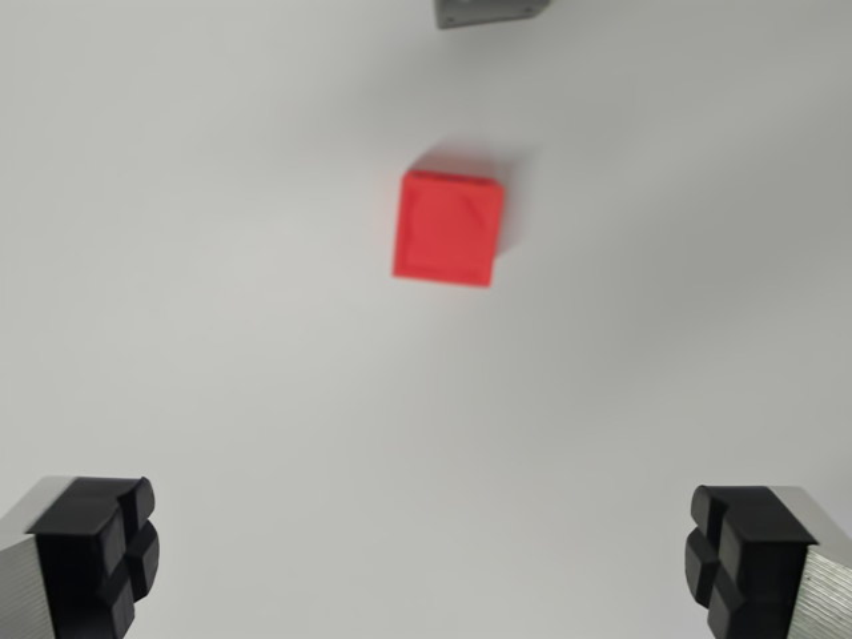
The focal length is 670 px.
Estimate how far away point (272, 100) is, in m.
0.39
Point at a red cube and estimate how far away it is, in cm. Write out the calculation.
Position in the image: (447, 232)
Edge pixels: (398, 222), (498, 234)
Span in pixels = √((498 - 398)² + (234 - 222)²) = 101 px
True span ≈ 5.4 cm
Distance = focal length · true span / span in pixels = 670 · 5.4 / 101 = 35.8 cm
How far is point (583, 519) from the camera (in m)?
0.47
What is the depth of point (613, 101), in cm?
38.5
